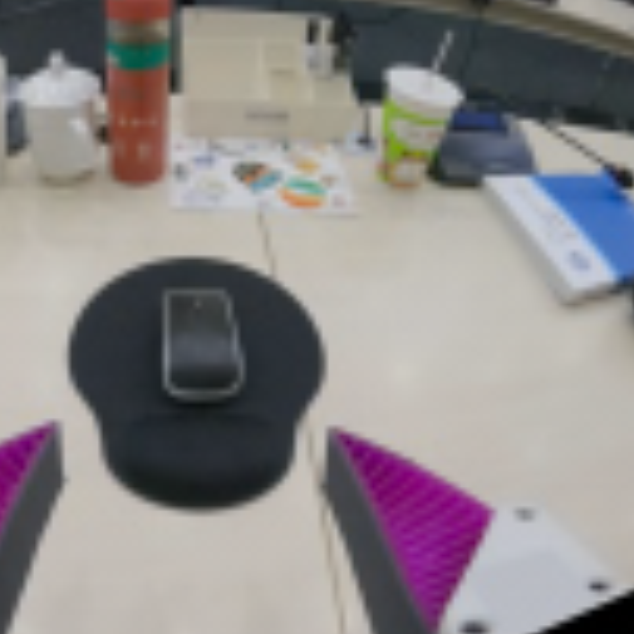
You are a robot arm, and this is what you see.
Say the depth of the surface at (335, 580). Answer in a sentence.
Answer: Relative to the camera, the surface at (335, 580) sits at a depth of 35.0 centimeters.
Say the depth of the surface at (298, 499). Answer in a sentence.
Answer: Relative to the camera, the surface at (298, 499) sits at a depth of 38.6 centimeters.
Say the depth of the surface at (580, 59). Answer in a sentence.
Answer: Relative to the camera, the surface at (580, 59) sits at a depth of 248.6 centimeters.
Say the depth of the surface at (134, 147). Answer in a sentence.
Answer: Relative to the camera, the surface at (134, 147) sits at a depth of 53.6 centimeters.
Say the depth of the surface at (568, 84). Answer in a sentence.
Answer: Relative to the camera, the surface at (568, 84) sits at a depth of 259.7 centimeters.
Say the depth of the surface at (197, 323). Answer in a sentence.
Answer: Relative to the camera, the surface at (197, 323) sits at a depth of 44.5 centimeters.
